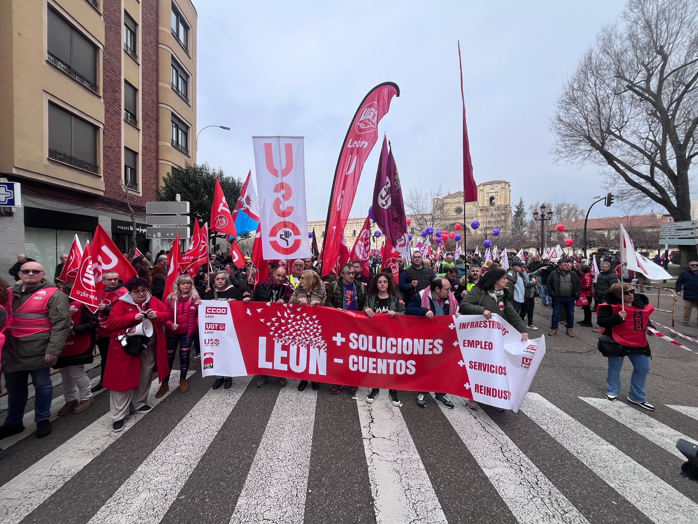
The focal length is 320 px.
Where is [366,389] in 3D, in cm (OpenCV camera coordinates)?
(26, 189, 473)

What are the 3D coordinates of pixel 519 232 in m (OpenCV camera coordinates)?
(26.58, -4.54, 49.53)

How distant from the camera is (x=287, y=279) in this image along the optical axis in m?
5.58

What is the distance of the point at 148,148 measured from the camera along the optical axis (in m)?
18.2

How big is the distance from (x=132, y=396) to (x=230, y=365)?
1208 mm

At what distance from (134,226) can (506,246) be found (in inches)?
2043

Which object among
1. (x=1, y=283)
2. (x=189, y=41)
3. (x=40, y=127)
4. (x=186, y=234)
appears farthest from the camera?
(x=189, y=41)

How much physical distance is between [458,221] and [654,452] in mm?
68342

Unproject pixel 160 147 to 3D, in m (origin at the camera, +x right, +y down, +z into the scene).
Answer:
(-11.39, -6.90, 19.23)

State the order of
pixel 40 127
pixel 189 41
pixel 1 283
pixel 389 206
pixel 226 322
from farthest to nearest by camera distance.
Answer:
pixel 189 41 > pixel 40 127 > pixel 389 206 > pixel 226 322 > pixel 1 283

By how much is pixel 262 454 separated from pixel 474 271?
6.03 metres

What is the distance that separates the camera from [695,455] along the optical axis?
201cm

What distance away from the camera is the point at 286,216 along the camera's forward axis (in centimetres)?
511

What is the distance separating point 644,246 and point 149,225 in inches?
2224

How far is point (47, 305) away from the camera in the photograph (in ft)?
11.4

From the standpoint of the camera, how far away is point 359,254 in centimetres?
885

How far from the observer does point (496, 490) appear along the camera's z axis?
8.58 feet

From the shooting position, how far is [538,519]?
2.34 metres

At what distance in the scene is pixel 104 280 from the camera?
4.49m

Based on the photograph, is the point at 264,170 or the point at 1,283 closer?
the point at 1,283

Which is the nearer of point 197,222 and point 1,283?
point 1,283

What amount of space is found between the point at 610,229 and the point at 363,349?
6163 cm

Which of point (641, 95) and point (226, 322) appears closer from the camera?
point (226, 322)
